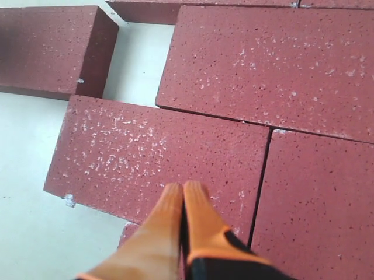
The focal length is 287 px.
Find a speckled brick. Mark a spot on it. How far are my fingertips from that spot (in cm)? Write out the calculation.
Where the fingertips would meet: at (185, 204), depth ~ 12.0 cm
Speckled brick: at (146, 151), depth ~ 30.4 cm
Forward = object depth - fingertip depth = 30.4 - 12.0 = 18.4 cm
Right of the fingertips ~ -4.1 cm
Down from the fingertips ~ -0.6 cm
Total distance = sqrt(forward**2 + right**2 + down**2) = sqrt(18.4**2 + (-4.1)**2 + (-0.6)**2) = 18.9 cm
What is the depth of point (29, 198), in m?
0.413
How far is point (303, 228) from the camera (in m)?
0.238
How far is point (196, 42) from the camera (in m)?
0.310
